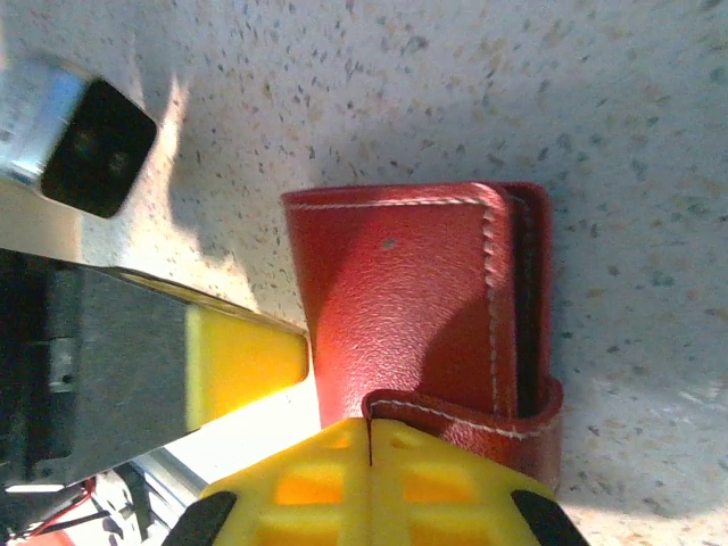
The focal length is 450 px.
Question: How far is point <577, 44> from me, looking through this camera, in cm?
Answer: Approx. 8.6 centimeters.

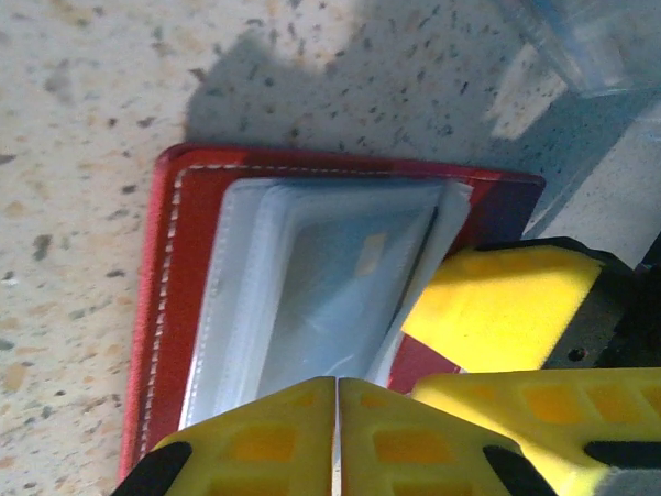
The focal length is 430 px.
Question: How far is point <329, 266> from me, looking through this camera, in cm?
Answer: Approx. 10.3 centimeters.

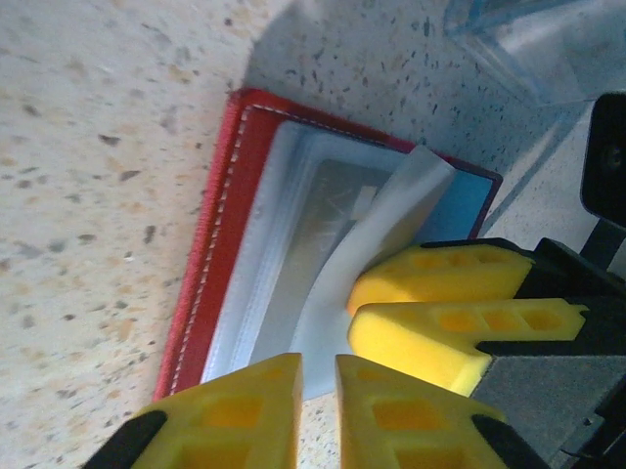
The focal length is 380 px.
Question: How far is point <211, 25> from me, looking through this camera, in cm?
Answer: Approx. 7.1 centimeters.

